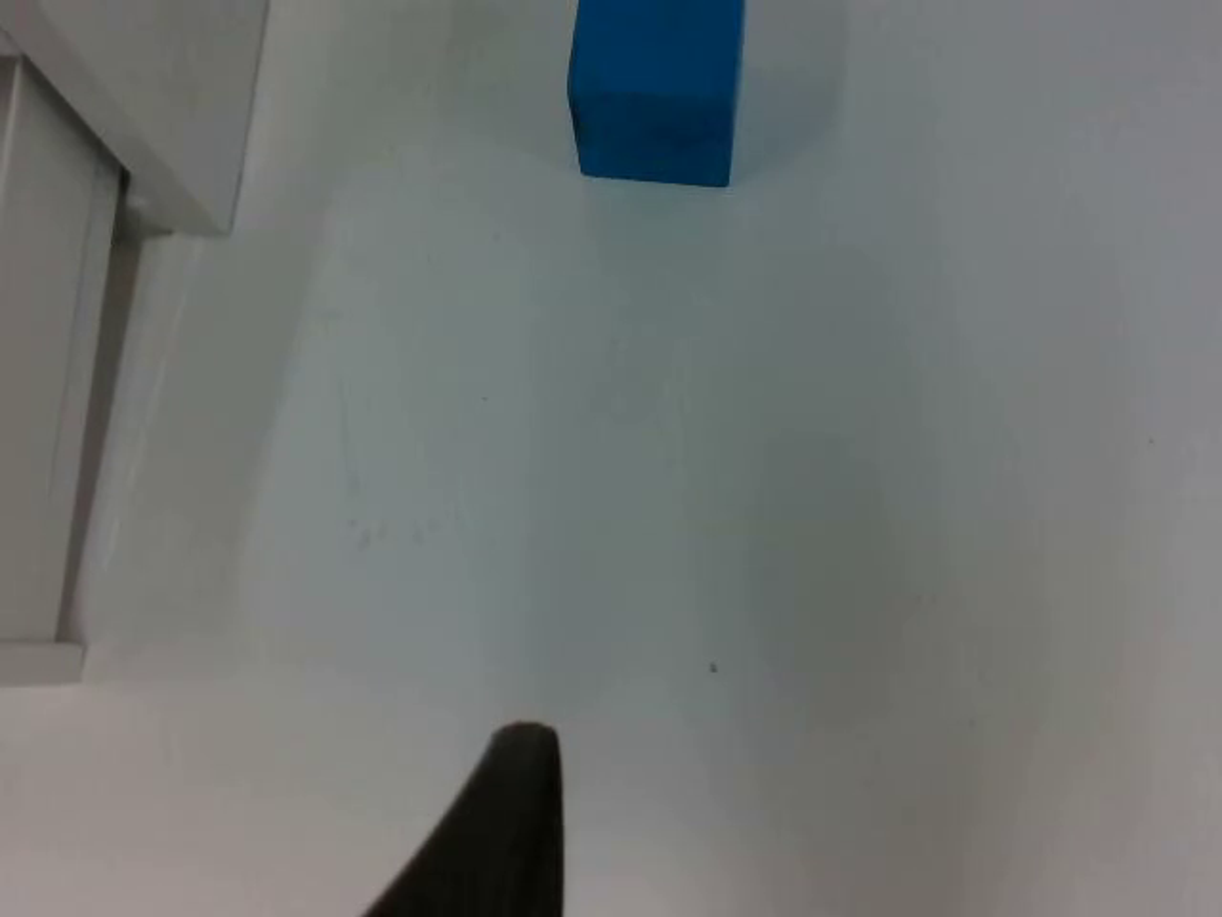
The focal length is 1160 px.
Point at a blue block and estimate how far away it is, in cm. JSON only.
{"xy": [655, 65], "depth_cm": 33.3}
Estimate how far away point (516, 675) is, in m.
0.343
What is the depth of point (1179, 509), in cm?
34.4
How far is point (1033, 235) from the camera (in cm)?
36.9
